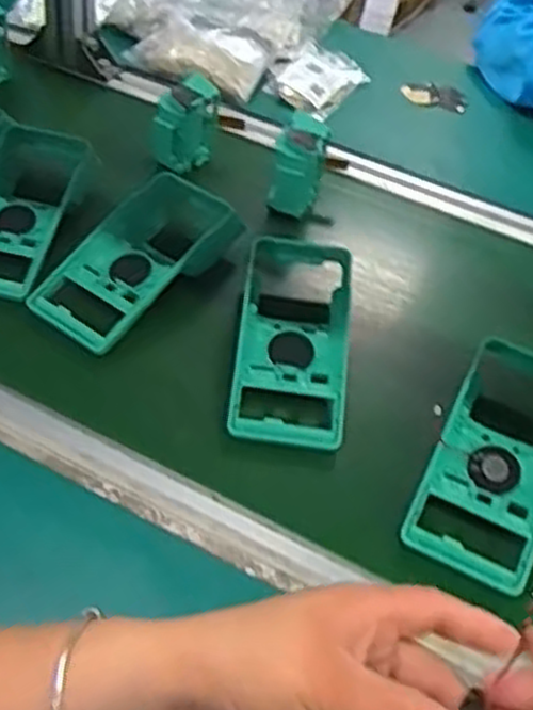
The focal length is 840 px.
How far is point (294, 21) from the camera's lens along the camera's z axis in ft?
3.215

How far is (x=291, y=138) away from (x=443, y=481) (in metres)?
0.358

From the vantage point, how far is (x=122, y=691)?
32.9cm

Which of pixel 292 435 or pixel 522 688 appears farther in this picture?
pixel 292 435

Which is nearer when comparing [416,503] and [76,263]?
[416,503]

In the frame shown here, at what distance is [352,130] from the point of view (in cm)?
91.6

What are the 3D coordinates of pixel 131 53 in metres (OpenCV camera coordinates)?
(-0.152, -0.340, 0.929)

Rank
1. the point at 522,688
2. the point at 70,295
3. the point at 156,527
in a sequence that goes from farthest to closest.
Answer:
the point at 70,295
the point at 156,527
the point at 522,688

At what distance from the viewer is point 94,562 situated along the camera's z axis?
52.5 centimetres

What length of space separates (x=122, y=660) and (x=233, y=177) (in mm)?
604

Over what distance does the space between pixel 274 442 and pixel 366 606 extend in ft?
0.816

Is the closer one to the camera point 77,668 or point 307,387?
point 77,668

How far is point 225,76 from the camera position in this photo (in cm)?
92.7

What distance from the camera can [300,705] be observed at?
31.5 centimetres

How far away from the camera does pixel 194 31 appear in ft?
3.115

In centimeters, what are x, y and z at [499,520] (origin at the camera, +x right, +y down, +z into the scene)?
(15.0, 10.6, 54.8)

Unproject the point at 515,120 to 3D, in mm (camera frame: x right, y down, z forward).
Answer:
(294, -277, 991)

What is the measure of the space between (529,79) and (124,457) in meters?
0.691

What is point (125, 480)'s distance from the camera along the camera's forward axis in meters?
0.545

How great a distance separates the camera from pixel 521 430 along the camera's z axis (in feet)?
2.044

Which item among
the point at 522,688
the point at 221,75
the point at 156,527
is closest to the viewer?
the point at 522,688

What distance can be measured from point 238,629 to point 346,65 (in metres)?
0.817

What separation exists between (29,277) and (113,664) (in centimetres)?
39.7
